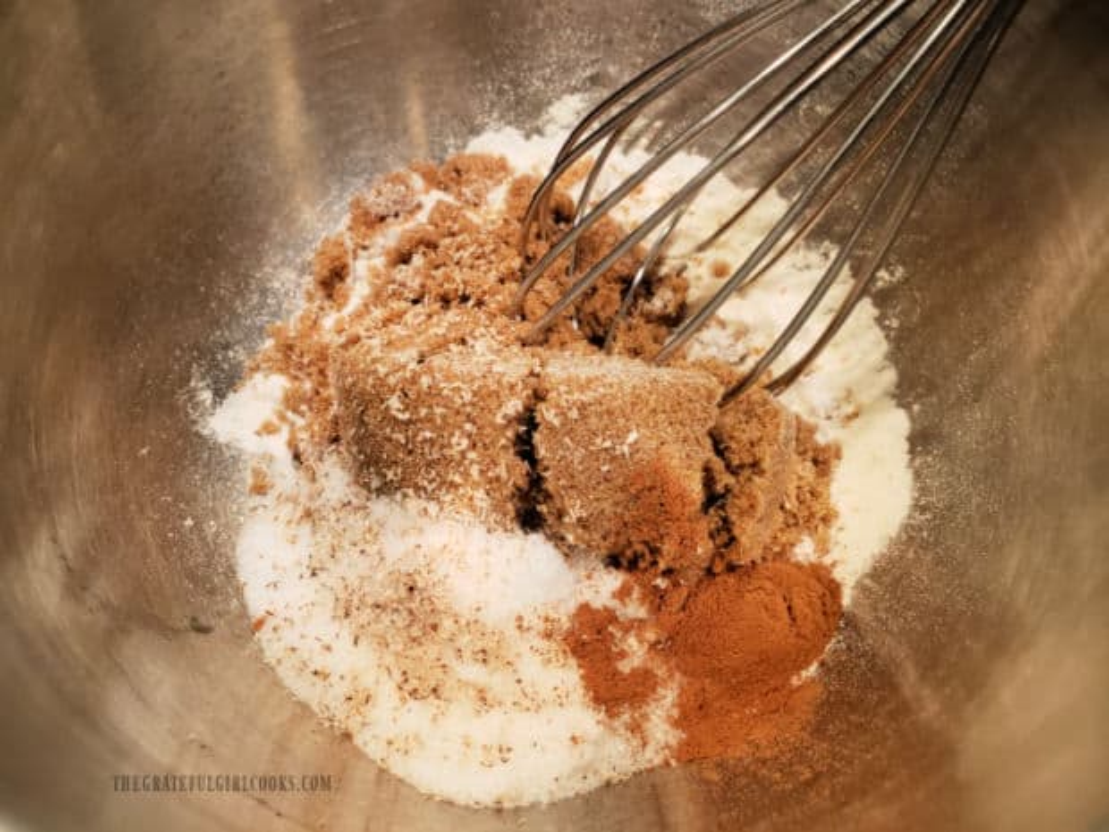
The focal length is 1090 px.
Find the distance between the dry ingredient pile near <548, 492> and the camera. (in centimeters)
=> 21.2
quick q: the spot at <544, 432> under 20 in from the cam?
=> Yes.
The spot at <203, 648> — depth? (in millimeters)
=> 214
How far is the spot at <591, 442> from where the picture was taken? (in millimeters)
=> 203
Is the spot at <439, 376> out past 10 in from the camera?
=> No.
